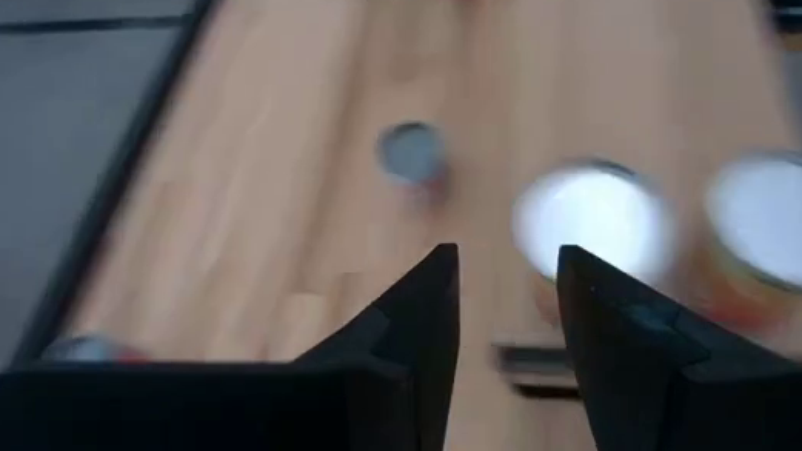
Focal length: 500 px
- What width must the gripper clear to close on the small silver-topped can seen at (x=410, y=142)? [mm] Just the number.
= 60
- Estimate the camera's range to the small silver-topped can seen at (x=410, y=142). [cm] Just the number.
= 51.1
